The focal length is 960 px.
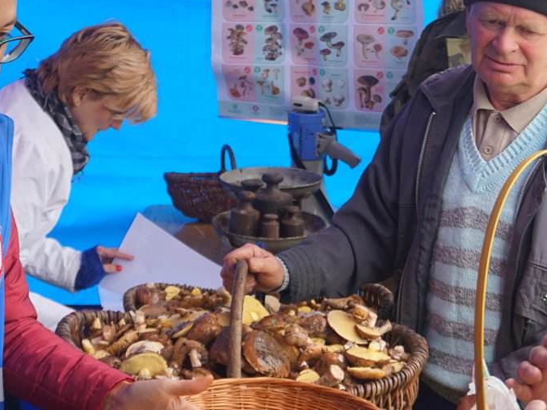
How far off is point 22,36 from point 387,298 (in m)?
1.27

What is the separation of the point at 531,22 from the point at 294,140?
178 centimetres

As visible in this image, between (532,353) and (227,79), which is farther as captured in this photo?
(227,79)

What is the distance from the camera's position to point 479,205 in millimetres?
2481

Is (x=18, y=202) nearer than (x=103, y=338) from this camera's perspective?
No

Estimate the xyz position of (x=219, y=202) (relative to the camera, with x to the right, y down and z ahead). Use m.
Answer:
(-0.22, -0.01, 3.91)

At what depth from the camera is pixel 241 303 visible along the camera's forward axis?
6.87ft

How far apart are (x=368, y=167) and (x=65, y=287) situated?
1262mm

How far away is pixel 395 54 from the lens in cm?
425

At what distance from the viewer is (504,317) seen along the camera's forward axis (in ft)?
8.07

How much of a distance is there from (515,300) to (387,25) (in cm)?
210

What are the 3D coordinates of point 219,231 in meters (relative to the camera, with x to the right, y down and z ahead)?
(-0.19, 0.09, 3.28)

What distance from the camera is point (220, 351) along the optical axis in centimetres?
221

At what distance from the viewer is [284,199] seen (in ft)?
10.5

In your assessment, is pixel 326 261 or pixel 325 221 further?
pixel 325 221

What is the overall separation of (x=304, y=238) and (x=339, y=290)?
316mm

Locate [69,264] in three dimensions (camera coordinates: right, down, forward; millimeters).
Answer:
(-731, 214, 3442)

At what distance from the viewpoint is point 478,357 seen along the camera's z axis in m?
1.52

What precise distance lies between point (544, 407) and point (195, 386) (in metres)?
0.62

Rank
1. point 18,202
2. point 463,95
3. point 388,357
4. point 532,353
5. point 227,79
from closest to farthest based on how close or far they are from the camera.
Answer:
point 532,353, point 388,357, point 463,95, point 18,202, point 227,79

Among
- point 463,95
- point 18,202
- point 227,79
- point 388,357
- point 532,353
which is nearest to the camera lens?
point 532,353

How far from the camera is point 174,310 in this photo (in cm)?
247

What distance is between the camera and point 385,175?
9.09ft
